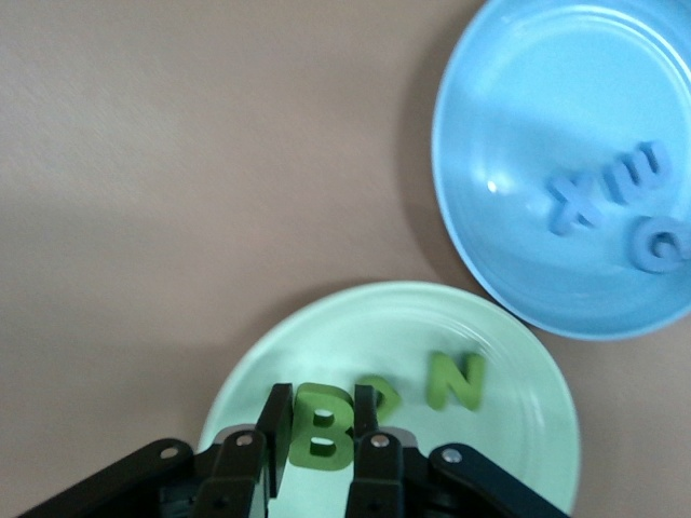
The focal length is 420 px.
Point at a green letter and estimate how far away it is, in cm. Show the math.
Location: (447, 378)
Opposite edges: (428, 381), (482, 382)
Size in the image = √((482 - 428)² + (382 - 381)²) = 54 px
Real size ≈ 2.9 cm
Distance from the camera = focal length × real size / size in the image = 420 × 2.9 / 54 = 22.6 cm
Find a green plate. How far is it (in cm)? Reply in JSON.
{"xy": [382, 328], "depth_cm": 21.8}
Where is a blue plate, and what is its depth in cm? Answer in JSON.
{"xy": [557, 86], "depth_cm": 22.5}
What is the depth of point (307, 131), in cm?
21.4
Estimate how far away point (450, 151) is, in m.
0.211
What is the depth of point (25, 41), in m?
0.191
